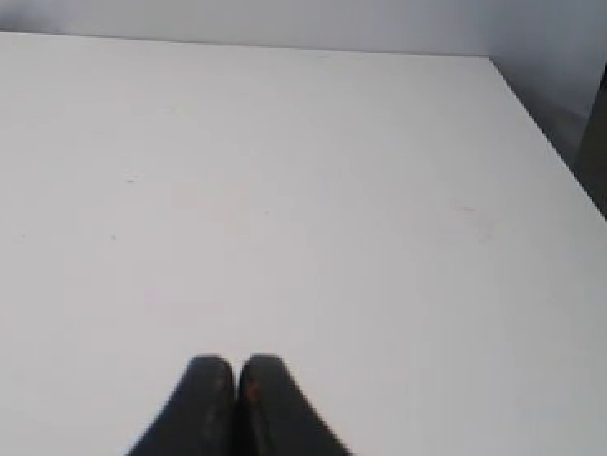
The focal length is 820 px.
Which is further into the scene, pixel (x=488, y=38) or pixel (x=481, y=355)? Pixel (x=488, y=38)
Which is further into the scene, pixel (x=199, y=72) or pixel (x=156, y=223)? Pixel (x=199, y=72)
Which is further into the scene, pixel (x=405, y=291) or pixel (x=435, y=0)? Pixel (x=435, y=0)
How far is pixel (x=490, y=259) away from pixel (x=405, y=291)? 6.5 cm
